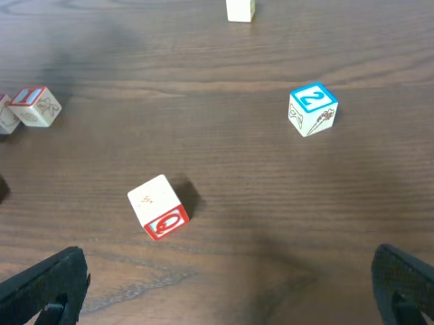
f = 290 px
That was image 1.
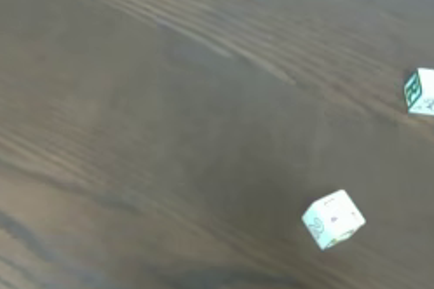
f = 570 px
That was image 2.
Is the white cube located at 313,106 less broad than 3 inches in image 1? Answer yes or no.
Yes
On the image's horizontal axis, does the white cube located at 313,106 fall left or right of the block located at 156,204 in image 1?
right
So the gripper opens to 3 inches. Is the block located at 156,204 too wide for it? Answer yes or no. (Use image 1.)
No
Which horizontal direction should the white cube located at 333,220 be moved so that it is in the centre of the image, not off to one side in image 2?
left
